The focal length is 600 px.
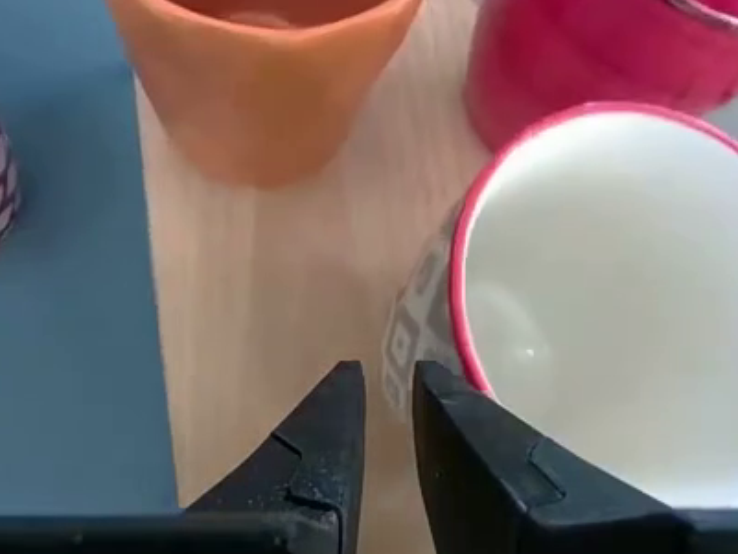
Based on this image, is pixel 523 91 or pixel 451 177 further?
pixel 451 177

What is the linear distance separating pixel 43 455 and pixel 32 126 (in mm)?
155

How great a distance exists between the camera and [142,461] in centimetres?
24.6

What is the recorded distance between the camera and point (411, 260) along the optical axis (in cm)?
23.1

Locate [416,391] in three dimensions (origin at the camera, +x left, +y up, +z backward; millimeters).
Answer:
(-8, -19, -101)

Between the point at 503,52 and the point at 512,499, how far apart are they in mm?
165

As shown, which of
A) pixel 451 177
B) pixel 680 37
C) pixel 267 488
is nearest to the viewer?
pixel 267 488

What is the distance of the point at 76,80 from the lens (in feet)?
0.967

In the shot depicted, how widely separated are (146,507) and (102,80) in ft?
0.680

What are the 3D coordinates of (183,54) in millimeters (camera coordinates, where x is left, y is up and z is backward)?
(42, 50, -134)

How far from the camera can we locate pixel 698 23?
148mm

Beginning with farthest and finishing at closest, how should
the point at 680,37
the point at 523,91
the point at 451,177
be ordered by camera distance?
the point at 451,177, the point at 523,91, the point at 680,37

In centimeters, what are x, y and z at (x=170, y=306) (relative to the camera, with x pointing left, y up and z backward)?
(7.0, -1.0, -20.7)

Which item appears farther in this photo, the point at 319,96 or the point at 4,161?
the point at 4,161

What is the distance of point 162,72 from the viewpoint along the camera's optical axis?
0.488ft

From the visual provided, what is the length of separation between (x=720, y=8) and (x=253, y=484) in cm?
23.1

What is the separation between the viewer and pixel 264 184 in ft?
0.717

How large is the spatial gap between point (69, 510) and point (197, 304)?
0.108 meters

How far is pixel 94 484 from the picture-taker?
0.784 feet

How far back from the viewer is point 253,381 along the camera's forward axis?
205mm

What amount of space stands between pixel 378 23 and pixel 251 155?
2.73 inches

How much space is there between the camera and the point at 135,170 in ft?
0.944

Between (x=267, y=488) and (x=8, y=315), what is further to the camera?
(x=8, y=315)
